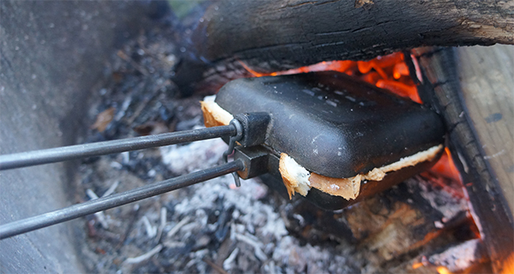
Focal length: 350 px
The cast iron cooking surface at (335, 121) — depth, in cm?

around 20.3 centimetres

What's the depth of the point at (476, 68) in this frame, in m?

around 0.214 metres

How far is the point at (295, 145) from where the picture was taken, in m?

around 0.201 metres

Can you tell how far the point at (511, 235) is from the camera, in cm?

around 21.5 centimetres

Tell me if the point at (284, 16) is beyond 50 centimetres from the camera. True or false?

false

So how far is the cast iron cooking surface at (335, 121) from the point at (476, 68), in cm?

around 9.5 centimetres

